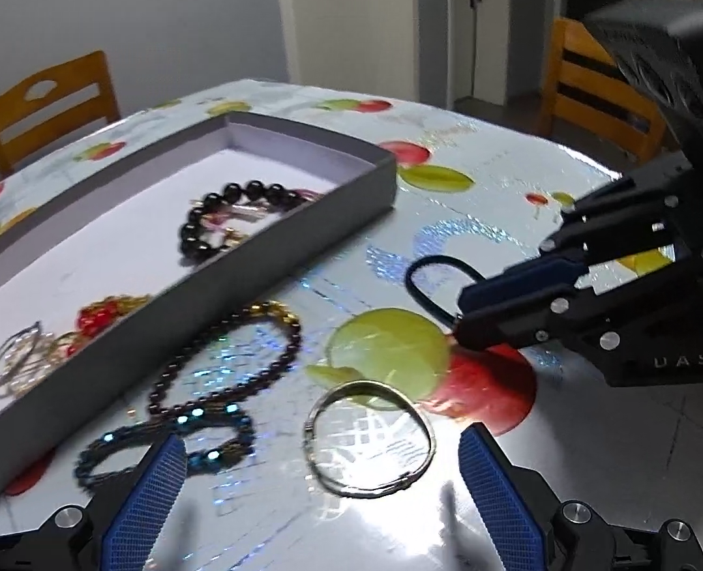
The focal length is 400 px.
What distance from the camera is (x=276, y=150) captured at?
0.31 metres

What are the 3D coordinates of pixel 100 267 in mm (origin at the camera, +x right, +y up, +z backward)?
(-163, 16, -226)

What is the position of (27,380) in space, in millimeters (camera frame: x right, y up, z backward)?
(-165, -44, -152)

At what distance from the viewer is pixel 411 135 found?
359mm

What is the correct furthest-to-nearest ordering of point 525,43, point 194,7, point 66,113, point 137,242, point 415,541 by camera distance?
1. point 525,43
2. point 194,7
3. point 66,113
4. point 137,242
5. point 415,541

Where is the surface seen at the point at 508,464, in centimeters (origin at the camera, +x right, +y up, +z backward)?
(4.0, -4.4, -8.9)

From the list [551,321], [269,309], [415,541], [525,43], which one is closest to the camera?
[415,541]

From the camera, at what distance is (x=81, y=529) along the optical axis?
5.7 cm

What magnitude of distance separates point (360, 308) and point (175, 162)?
0.756 ft

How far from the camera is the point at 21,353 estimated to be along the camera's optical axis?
16.3 cm

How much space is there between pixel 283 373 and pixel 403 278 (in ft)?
0.26

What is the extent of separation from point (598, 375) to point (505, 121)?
2950mm

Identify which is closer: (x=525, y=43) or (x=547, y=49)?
(x=525, y=43)

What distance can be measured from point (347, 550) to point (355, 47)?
220.8 cm

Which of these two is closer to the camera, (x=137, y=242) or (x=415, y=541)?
(x=415, y=541)

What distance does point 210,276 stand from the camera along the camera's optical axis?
0.541ft

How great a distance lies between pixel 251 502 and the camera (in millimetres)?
120

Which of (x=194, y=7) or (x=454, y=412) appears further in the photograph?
(x=194, y=7)

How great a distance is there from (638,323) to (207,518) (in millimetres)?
156

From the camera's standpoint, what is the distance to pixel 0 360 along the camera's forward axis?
0.17 metres

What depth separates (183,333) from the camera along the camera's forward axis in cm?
16.8

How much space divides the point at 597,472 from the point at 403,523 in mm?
77

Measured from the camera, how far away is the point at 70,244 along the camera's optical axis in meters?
0.25
